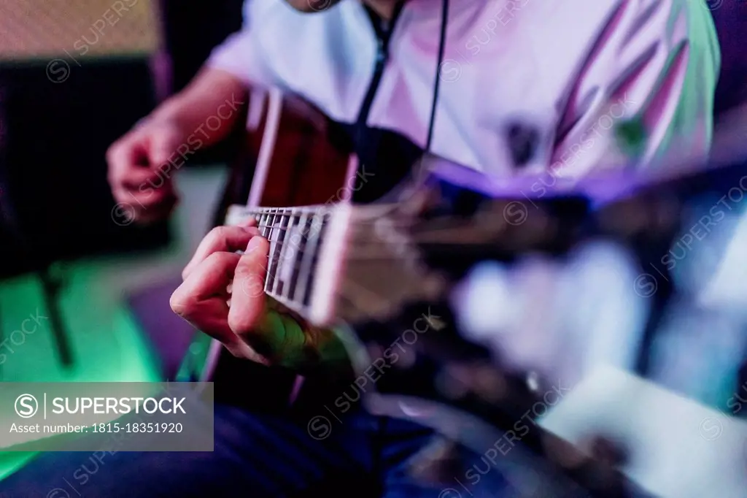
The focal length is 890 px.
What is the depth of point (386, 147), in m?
0.42
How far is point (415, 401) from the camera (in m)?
0.43
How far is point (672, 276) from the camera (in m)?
0.43
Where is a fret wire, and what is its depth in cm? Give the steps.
Location: (298, 257)
Endpoints: (291, 300), (305, 213)
Size in pixels = √((305 - 291)² + (300 - 213)²) = 88 px
Actual size ≈ 4.1 cm
Depth = focal length · actual size / size in pixels = 890 · 4.1 / 88 = 41.5 cm
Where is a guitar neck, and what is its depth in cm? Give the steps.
Location: (298, 254)
Endpoints: (279, 208), (323, 323)
Size in pixels = √((323 - 279)² + (323 - 208)²) = 123 px
Actual size ≈ 5.8 cm
Depth = focal length · actual size / size in pixels = 890 · 5.8 / 123 = 42.0 cm
